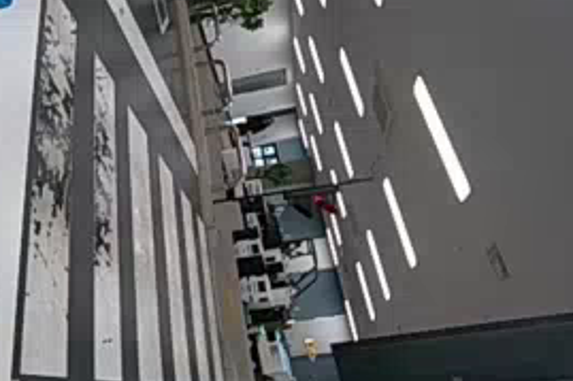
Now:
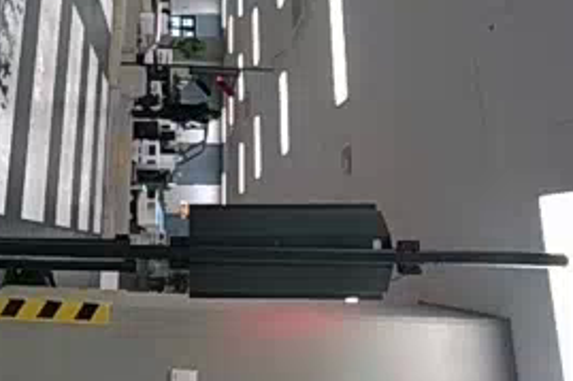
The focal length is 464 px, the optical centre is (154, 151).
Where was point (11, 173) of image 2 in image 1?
[124, 334]
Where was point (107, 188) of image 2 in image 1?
[223, 336]
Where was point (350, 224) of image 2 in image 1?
[552, 344]
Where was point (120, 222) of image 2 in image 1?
[244, 374]
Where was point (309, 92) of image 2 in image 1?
[422, 193]
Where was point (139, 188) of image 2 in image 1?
[256, 331]
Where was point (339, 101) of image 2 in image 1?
[462, 195]
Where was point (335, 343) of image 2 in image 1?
out of view
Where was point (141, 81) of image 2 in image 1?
[237, 216]
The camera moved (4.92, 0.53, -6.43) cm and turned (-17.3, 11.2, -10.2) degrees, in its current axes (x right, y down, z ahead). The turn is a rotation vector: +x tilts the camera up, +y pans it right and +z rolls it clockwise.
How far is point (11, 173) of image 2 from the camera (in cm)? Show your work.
Match in image 1: (124, 334)
Lens distortion: small
Corrected for the turn = (124, 334) rotated by (17.3, -11.2, 10.2) degrees = (16, 174)
Shift in x = 16 - 11 = 5 px, too small to triangulate
Depth ≈ 311.8 cm
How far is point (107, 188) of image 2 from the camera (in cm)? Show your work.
Match in image 1: (223, 336)
Lens distortion: small
Corrected for the turn = (223, 336) rotated by (17.3, -11.2, 10.2) degrees = (111, 188)
Shift in x = 111 - 107 = 4 px, too small to triangulate
Depth ≈ 727.3 cm
